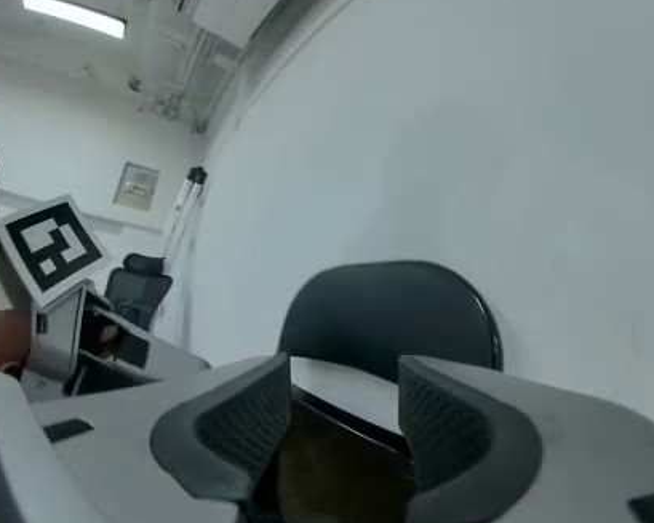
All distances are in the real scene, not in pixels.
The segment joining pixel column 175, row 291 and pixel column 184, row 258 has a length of 43cm.
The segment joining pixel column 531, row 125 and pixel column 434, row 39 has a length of 35cm.
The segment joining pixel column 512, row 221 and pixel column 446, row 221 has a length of 10cm.
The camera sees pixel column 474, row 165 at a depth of 32cm.
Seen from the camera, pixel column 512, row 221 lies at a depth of 27cm.
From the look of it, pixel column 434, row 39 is 39cm from the camera.
